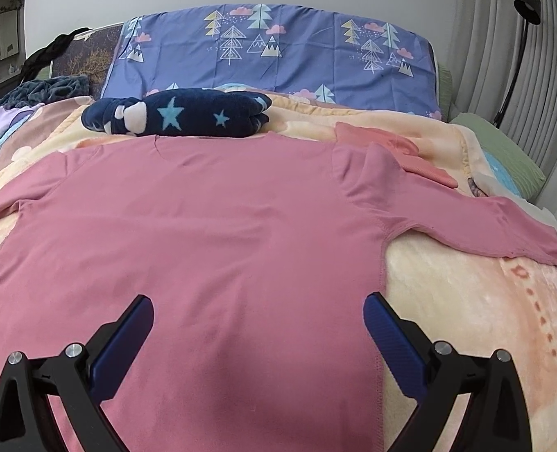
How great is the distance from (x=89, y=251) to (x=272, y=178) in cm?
20.7

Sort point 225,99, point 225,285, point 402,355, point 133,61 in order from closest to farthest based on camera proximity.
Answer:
1. point 402,355
2. point 225,285
3. point 225,99
4. point 133,61

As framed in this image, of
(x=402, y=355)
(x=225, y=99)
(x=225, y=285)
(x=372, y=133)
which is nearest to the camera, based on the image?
(x=402, y=355)

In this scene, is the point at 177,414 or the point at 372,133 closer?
the point at 177,414

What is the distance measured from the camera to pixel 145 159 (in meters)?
0.29

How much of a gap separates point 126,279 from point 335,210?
0.20 metres

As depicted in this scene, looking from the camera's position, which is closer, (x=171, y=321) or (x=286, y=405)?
(x=286, y=405)

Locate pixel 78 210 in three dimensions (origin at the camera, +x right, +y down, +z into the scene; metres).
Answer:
(-0.219, -0.017, 0.210)

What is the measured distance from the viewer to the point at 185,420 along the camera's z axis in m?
0.11

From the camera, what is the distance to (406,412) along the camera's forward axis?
4.78 inches

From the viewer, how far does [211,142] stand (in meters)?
0.34

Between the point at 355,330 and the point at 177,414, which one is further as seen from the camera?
the point at 355,330

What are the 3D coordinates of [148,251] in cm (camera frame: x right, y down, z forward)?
(-10.9, 2.2, 18.9)

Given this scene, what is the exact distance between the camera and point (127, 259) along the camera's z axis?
17.9 centimetres

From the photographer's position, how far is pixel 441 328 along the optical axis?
159 millimetres

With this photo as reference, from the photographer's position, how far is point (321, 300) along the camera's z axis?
177 mm

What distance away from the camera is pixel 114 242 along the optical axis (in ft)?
0.62

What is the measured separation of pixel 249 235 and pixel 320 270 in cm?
6.8

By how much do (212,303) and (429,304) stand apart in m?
0.17

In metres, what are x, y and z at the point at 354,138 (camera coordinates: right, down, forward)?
(0.153, -0.173, 0.457)

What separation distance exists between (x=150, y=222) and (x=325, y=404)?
0.21 metres

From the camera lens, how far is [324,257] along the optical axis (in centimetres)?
20.3

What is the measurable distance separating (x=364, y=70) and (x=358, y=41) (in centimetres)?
15.4
